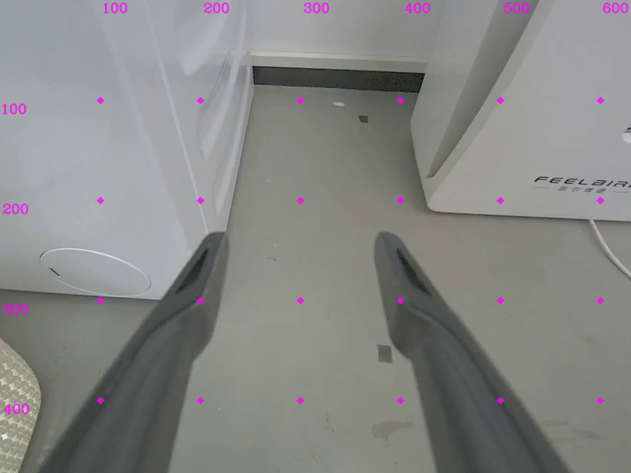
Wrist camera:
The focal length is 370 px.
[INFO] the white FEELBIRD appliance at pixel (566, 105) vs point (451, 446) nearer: point (451, 446)
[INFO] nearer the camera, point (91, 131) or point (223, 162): point (91, 131)
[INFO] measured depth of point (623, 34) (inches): 12.9
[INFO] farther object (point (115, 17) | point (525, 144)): point (525, 144)
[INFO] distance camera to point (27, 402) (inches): 13.4
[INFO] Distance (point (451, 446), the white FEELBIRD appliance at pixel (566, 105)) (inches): 17.5
